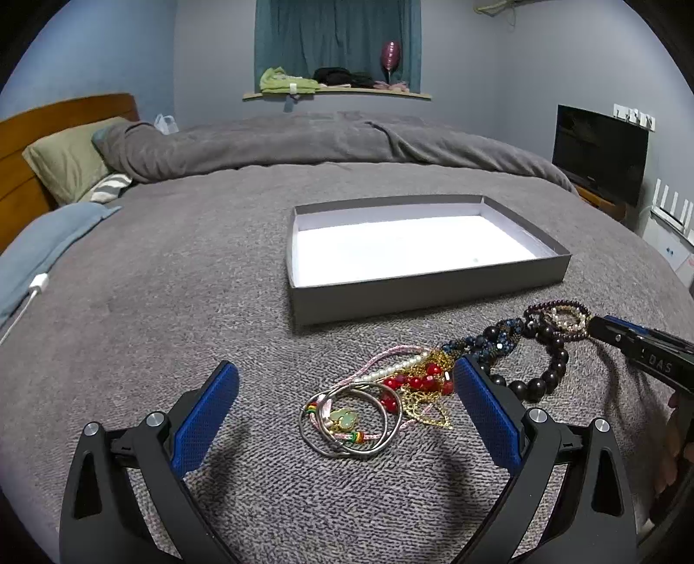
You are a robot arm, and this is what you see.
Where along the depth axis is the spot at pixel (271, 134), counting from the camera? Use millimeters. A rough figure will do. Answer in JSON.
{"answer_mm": 723}
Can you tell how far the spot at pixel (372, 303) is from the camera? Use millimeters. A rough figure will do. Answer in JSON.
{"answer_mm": 196}
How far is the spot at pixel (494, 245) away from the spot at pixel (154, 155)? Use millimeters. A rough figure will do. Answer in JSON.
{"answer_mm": 1052}
